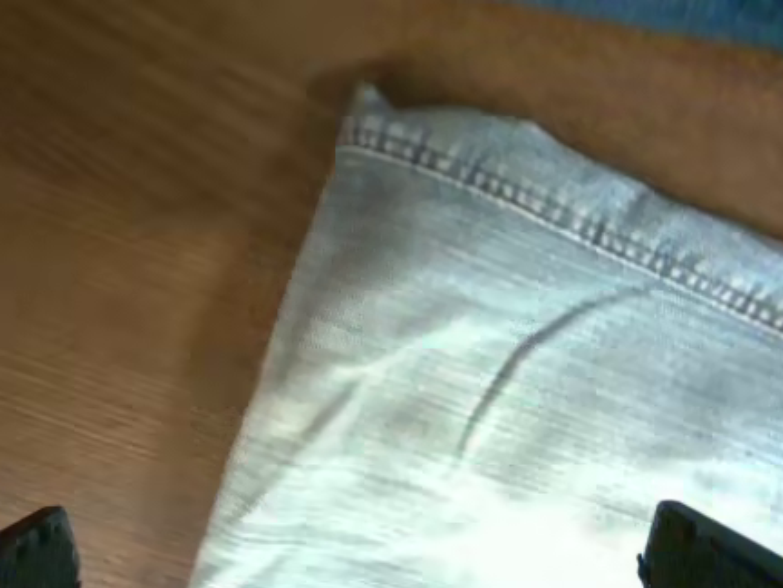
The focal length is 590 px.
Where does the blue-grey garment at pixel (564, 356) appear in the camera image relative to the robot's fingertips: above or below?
above

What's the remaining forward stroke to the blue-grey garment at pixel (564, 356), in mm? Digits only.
85

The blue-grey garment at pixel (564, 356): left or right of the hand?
right

